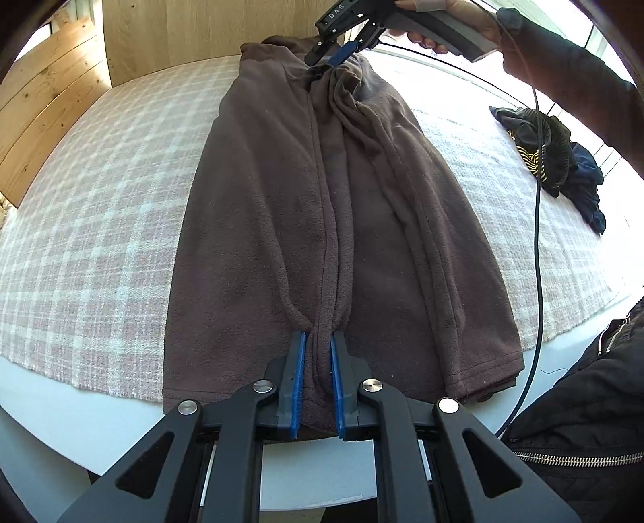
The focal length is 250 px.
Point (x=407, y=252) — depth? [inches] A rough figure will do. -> 7 inches
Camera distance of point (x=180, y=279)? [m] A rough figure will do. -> 0.15 metres
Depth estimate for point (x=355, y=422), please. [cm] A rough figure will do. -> 6 centimetres
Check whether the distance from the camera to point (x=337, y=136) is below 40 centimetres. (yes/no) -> yes
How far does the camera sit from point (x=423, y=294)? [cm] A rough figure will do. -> 16 centimetres
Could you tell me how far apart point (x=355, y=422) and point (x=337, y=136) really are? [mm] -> 238 millimetres
